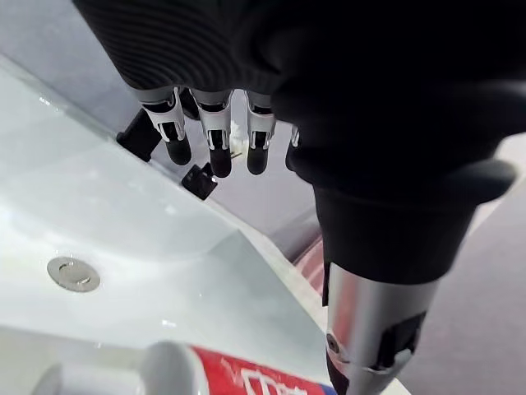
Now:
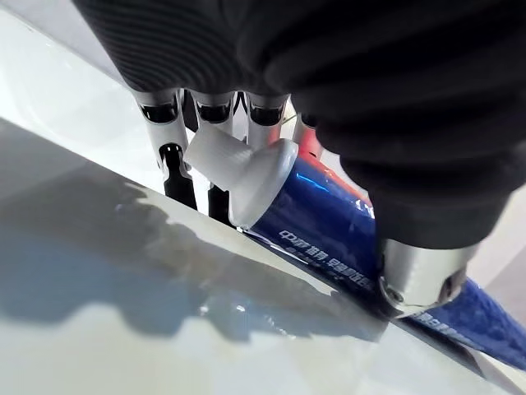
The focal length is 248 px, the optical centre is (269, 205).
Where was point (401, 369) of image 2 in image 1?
out of view
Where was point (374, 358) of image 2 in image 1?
out of view
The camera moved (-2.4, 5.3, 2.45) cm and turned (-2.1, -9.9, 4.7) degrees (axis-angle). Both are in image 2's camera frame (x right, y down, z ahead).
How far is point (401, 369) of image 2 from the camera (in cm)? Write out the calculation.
In image 1: out of view, so can't triangulate
Depth ~ 8.8 cm
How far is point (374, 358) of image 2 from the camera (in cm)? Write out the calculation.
In image 1: out of view, so can't triangulate
Depth ~ 8.0 cm
